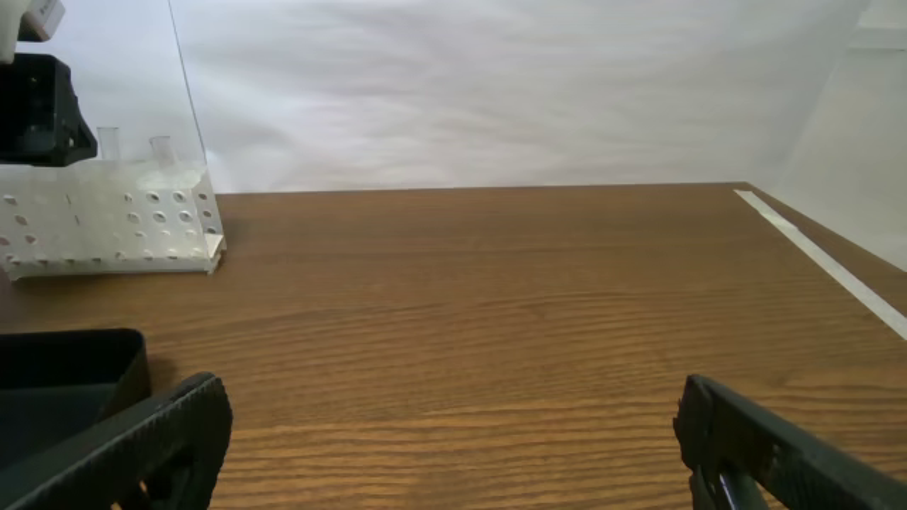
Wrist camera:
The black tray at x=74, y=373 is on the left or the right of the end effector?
left
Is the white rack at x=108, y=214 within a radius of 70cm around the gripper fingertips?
Yes
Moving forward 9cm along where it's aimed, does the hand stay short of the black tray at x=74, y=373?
Yes
